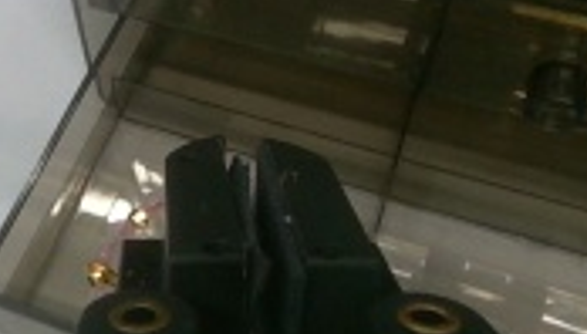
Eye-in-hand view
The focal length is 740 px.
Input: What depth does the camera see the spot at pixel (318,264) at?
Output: Looks like 7.6 centimetres.
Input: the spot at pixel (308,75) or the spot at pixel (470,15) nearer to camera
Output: The spot at pixel (470,15) is nearer the lens.
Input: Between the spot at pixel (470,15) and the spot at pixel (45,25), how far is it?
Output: The distance is about 13.2 centimetres.
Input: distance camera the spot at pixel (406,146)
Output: It's about 19.9 centimetres away.
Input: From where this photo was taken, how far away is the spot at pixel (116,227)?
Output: The spot at pixel (116,227) sits about 18.2 centimetres away.
